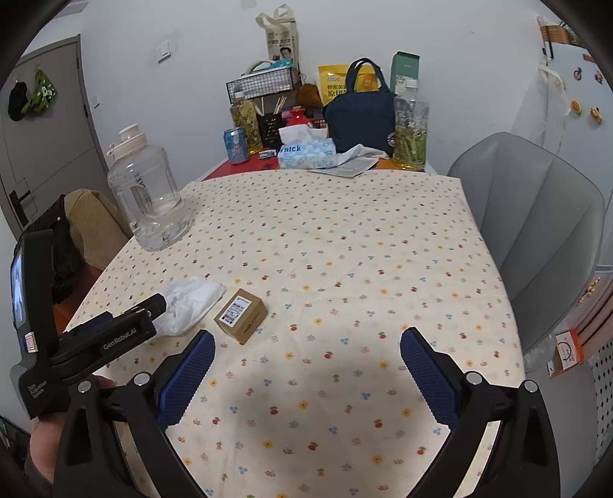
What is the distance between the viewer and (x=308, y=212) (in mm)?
397

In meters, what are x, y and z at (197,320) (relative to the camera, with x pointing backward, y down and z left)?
(-0.246, 0.066, 0.127)

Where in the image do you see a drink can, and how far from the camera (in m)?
[236,145], 0.623 m

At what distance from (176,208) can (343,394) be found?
38.9 centimetres

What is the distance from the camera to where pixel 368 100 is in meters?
0.493

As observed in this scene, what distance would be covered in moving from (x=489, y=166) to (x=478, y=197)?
9.3 centimetres

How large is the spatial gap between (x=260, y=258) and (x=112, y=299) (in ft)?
0.890

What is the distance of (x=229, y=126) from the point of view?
0.899m

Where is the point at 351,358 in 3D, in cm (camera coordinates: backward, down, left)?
(-20.3, 8.9, -4.2)

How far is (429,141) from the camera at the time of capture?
2.602 feet

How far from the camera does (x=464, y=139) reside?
73.1 centimetres

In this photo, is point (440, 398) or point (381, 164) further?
point (381, 164)

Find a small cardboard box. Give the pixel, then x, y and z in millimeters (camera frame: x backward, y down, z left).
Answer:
(241, 314), at (-221, 50, 64)

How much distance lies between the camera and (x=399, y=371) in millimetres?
186

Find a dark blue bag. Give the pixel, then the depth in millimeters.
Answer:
[360, 115], 518 millimeters

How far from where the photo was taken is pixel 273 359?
21.1 centimetres

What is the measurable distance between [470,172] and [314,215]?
0.455 m

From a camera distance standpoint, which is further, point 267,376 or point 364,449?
point 267,376

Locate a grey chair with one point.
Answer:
[537,230]

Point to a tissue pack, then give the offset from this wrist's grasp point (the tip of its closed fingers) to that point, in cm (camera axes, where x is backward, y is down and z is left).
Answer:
(306, 153), offset (-38.2, -29.4, 0.0)

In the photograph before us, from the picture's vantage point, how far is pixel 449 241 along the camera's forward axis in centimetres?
30.6

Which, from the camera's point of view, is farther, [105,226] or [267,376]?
[105,226]
